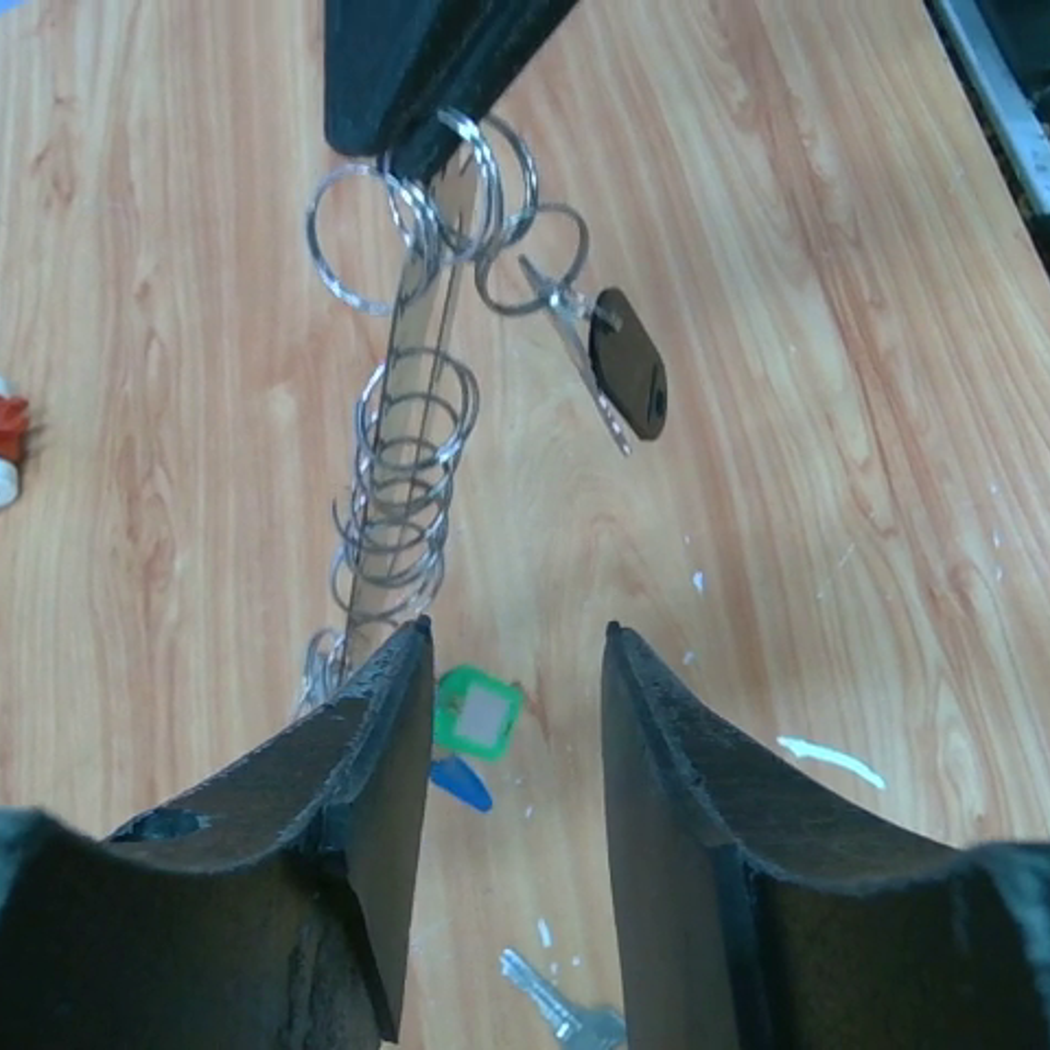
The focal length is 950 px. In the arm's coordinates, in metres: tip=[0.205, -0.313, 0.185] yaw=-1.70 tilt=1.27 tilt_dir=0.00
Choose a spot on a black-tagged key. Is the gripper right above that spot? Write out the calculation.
Black-tagged key: at (622, 351)
Spot straight below the gripper: (729, 768)
Gap right in the image ≈ 0.009 m, after correcting for the viewing angle (in raw pixels, the point is left of the landing spot)
Gap up in the image ≈ 0.071 m
Image right, in the arm's axes = (cos(yaw), sin(yaw)) = (cos(-1.70), sin(-1.70)) = (-0.129, -0.992)
Image up, in the arm's axes = (-sin(yaw), cos(yaw)) = (0.992, -0.129)
Move = gap right × image right + gap up × image up = 0.009 × (-0.129, -0.992) + 0.071 × (0.992, -0.129) = (0.069, -0.018) m
Target = tip + move = (0.205, -0.313) + (0.069, -0.018) = (0.274, -0.331) m
Length of the move = √(0.069² + (-0.018)²) = 0.071 m
Lined up (within 0.02 m)? 0.071 ≥ 0.02, so no
